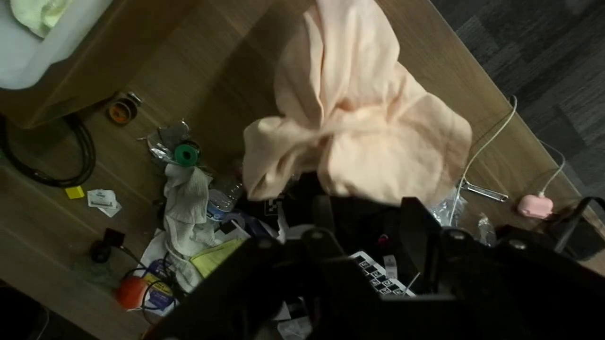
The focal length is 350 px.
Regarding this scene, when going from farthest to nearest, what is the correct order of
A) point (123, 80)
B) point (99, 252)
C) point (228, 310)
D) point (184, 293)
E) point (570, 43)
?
point (570, 43)
point (184, 293)
point (99, 252)
point (123, 80)
point (228, 310)

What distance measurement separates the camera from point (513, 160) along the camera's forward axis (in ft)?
2.474

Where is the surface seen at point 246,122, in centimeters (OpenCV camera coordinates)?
(-12.1, -10.4, 72.7)

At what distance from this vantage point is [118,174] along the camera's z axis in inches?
30.77

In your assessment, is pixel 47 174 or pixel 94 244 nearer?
pixel 47 174

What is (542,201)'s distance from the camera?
765mm

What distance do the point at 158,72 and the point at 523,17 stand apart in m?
1.340

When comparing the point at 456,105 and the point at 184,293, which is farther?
the point at 184,293

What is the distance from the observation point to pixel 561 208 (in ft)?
2.628

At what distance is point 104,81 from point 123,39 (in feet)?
0.384

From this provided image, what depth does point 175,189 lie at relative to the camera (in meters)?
0.755

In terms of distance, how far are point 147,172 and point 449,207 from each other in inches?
26.88

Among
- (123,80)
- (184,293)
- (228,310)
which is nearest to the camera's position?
(228,310)

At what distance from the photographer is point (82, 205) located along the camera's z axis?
0.818 m

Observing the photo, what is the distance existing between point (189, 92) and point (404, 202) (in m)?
0.632

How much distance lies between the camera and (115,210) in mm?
819

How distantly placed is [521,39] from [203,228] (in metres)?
1.368

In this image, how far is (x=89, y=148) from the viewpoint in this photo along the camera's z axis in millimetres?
753

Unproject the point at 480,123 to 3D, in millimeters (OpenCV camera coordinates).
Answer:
(369, -100, 724)

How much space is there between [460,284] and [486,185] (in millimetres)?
778

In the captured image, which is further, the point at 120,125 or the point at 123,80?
the point at 120,125

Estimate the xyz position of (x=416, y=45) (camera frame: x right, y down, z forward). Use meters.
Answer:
(0.216, -0.242, 0.663)

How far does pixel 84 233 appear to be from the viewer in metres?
0.850
